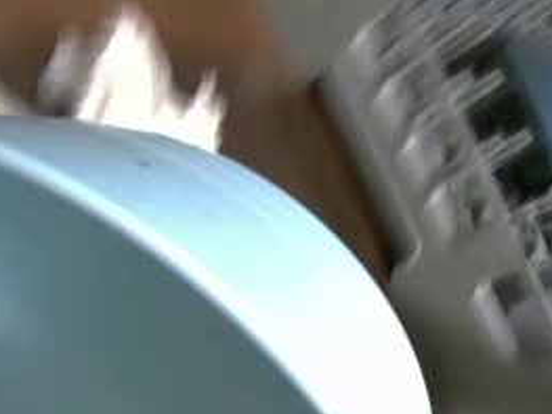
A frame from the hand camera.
Distance of the spot at (267, 45) from the lens?
Estimated at 500 millimeters.
Camera distance of the spot at (225, 80)?
Depth: 453 millimeters.
How much extra depth does the spot at (448, 377) have over the spot at (225, 291)?
by 390 millimeters
Work out how far the spot at (242, 228) is from the spot at (475, 412).
414 millimeters or so.
